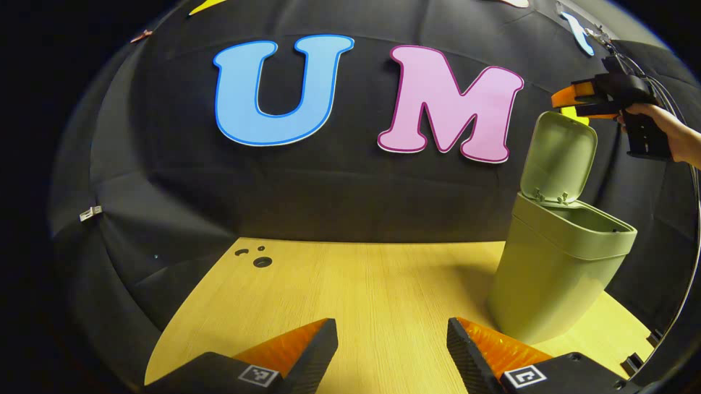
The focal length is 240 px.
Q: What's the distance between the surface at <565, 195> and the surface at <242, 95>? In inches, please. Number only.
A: 28.6
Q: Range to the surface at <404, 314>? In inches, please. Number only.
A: 15.3
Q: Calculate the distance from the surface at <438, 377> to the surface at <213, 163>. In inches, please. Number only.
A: 26.8
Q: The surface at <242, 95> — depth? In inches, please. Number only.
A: 16.6
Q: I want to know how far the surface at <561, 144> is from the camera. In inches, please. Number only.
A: 11.6
